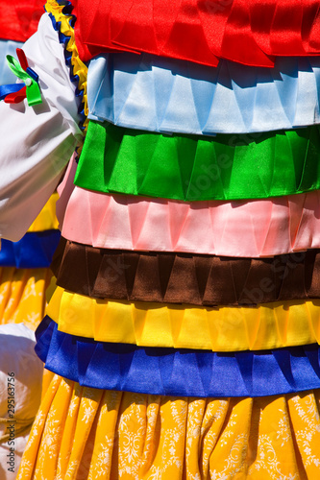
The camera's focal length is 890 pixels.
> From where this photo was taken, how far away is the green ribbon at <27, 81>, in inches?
approximately 43.0 in
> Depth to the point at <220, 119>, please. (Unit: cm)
approximately 107.2 cm
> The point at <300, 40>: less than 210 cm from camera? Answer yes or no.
yes
